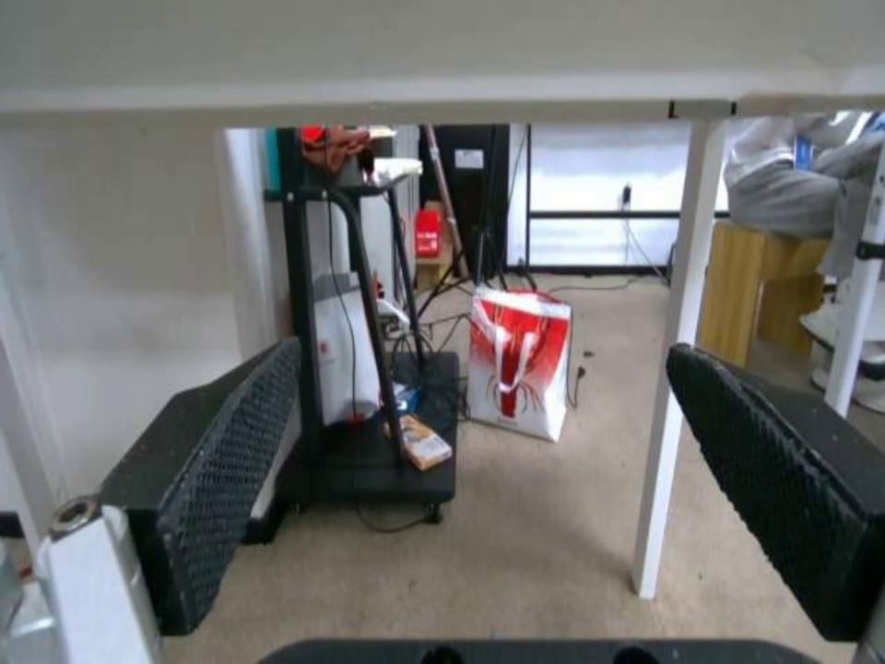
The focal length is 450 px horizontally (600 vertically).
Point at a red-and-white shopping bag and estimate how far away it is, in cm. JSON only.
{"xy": [519, 363], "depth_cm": 126.4}
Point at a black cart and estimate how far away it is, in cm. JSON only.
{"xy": [369, 475], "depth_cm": 104.3}
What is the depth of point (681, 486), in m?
1.120
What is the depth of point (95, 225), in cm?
81.8
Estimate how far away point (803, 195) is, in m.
1.544
